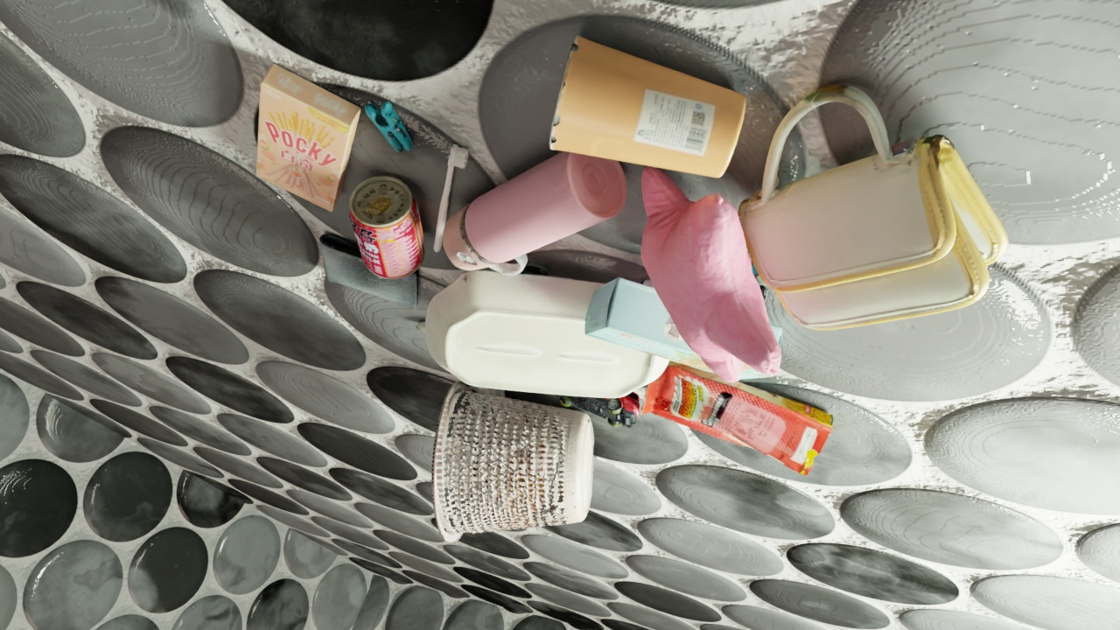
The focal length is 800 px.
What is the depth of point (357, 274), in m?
0.948
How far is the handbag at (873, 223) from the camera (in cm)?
57.3
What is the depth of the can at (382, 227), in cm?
80.1
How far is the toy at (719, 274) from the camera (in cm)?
63.3
